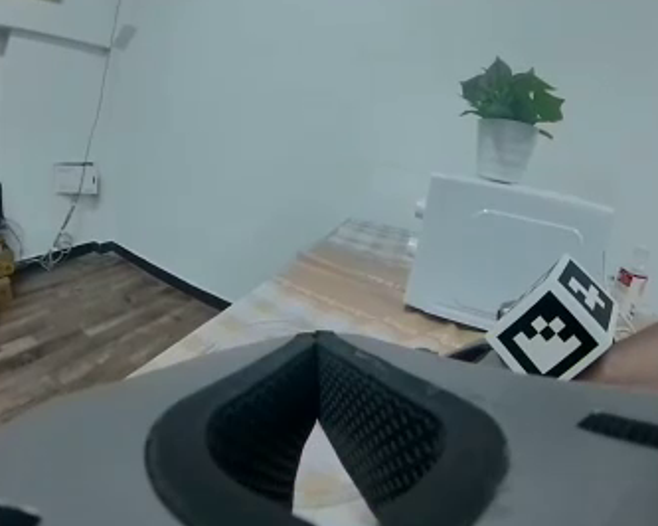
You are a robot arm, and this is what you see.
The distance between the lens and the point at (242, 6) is 1.07 meters.
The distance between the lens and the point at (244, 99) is 1.23 meters.
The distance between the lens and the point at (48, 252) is 1.50 meters.
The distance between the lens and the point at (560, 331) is 0.18 meters.
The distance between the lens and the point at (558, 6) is 0.71 meters.
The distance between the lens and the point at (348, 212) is 1.25 meters.
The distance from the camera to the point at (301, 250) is 1.39 meters.
